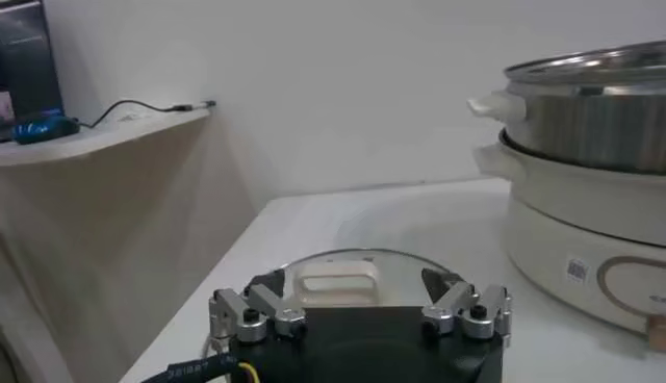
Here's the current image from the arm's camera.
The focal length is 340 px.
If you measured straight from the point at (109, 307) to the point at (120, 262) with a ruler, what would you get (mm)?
176
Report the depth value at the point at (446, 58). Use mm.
611
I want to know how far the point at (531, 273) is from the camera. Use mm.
355
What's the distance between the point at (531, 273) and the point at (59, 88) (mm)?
893
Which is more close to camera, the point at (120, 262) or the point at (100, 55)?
point at (100, 55)
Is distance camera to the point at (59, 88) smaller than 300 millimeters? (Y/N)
N
